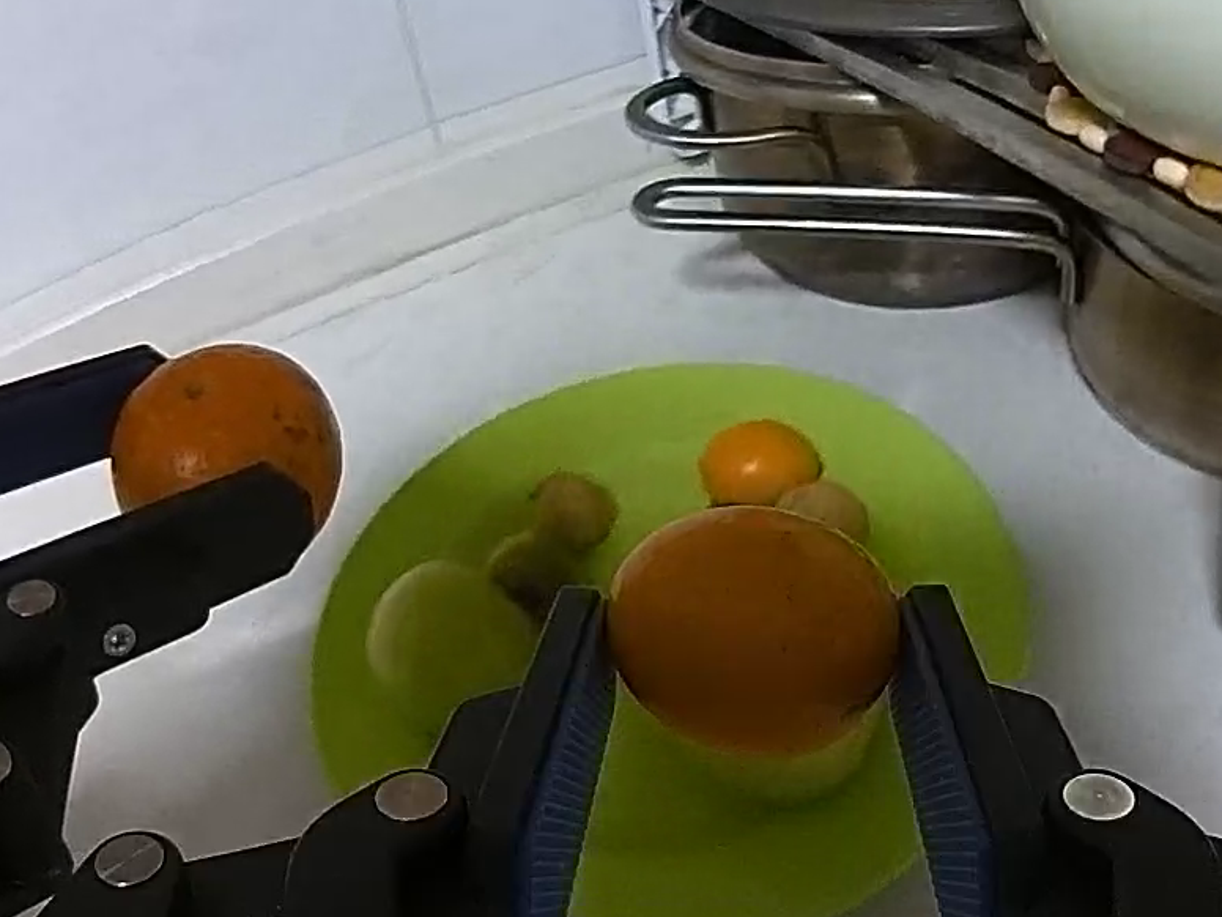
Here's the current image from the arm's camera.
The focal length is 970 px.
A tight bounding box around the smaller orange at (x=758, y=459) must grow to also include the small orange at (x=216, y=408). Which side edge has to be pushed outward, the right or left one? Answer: Left
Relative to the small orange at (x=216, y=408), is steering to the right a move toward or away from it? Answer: Away from
